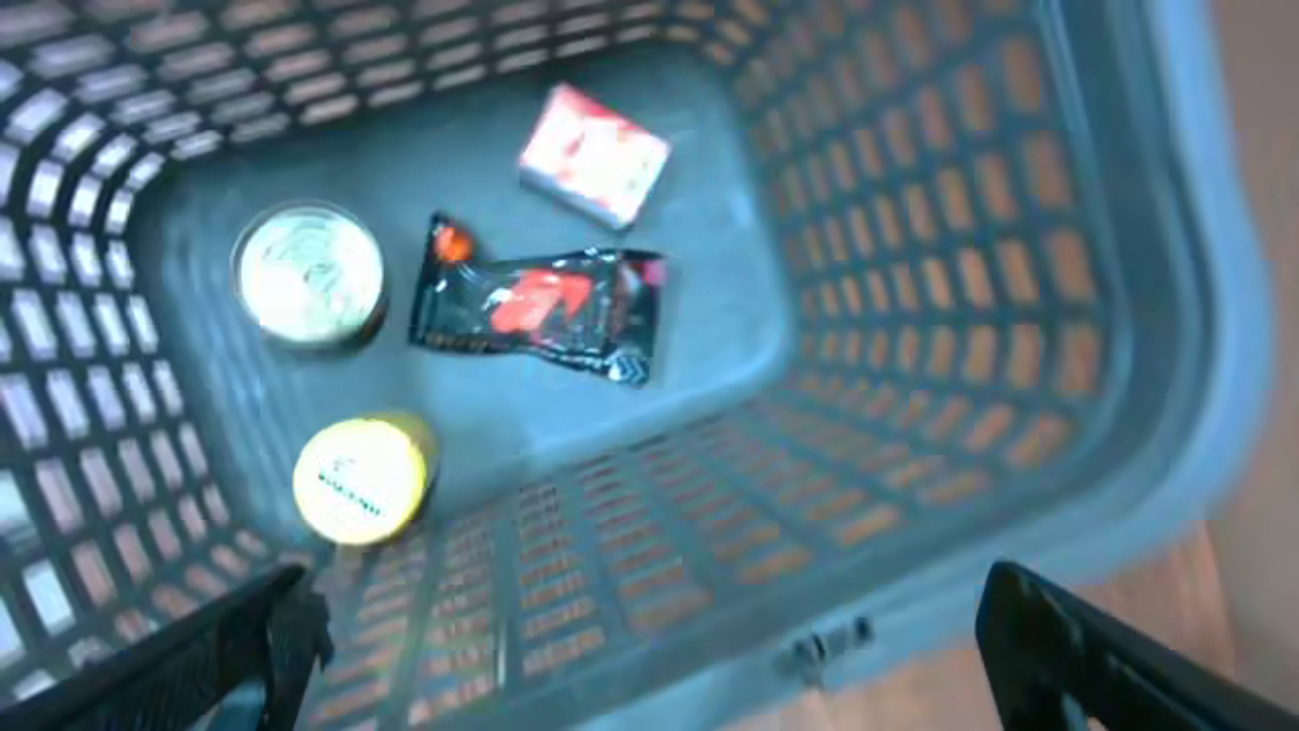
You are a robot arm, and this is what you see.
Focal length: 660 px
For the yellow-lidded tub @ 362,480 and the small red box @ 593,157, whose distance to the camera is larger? small red box
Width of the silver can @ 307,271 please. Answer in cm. 7.3
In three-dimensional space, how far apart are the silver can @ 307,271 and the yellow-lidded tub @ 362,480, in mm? 125
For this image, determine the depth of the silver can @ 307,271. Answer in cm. 35.0
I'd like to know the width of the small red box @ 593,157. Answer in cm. 7.4
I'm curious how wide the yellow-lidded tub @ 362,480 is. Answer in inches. 2.4
